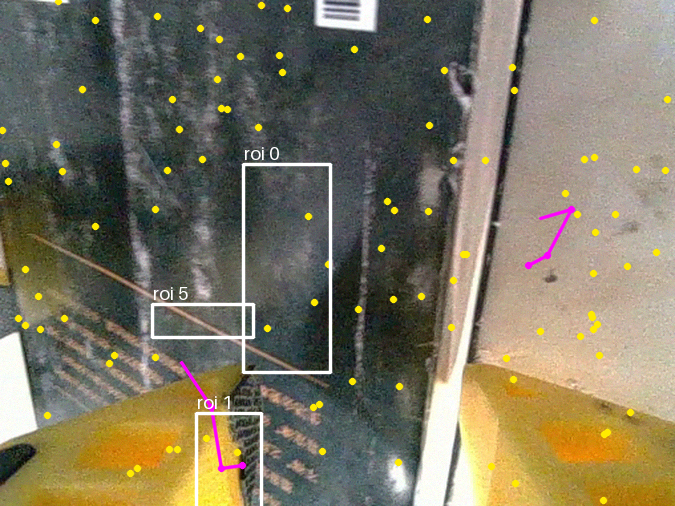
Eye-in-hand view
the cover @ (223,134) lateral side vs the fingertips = Left
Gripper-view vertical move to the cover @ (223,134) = Up
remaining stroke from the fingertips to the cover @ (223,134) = 2 centimeters
